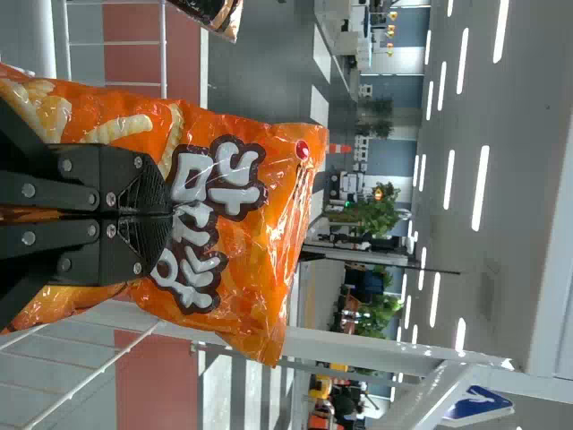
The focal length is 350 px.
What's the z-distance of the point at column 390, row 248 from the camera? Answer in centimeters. 318 centimeters
